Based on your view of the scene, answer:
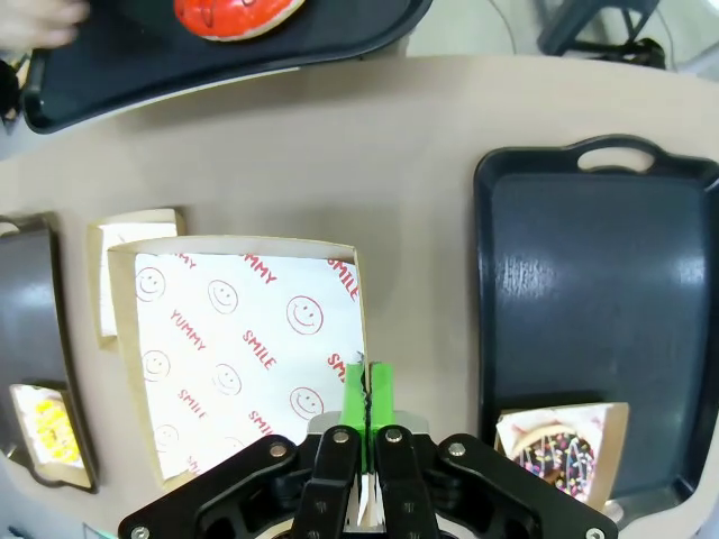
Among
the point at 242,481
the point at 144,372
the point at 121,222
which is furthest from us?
the point at 121,222

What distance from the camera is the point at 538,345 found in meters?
0.348

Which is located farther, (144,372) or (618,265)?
(618,265)

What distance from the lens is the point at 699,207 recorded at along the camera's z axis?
31.1 cm

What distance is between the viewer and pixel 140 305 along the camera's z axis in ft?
0.569

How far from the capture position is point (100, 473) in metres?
0.448

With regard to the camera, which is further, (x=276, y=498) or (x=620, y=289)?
(x=620, y=289)

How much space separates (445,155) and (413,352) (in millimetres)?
182

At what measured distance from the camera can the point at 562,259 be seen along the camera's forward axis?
338mm

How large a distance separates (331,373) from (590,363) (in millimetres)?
298

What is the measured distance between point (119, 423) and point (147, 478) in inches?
3.22

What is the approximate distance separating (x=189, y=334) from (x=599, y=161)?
359 millimetres

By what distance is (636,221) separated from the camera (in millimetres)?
324

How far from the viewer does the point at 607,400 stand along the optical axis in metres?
0.343

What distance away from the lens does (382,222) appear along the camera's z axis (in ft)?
1.187

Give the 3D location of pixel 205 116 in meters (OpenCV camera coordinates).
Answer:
(-0.160, -0.167, 0.374)

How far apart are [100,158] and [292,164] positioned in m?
0.246

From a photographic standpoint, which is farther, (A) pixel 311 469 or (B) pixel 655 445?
(B) pixel 655 445

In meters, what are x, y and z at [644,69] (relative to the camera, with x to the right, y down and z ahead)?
(0.296, -0.219, 0.310)

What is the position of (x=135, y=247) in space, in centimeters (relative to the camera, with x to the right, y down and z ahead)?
(-10.3, -1.4, 16.6)

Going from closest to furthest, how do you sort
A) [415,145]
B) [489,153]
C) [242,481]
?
[242,481] → [489,153] → [415,145]

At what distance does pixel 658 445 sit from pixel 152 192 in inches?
24.53

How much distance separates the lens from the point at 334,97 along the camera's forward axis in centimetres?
35.6
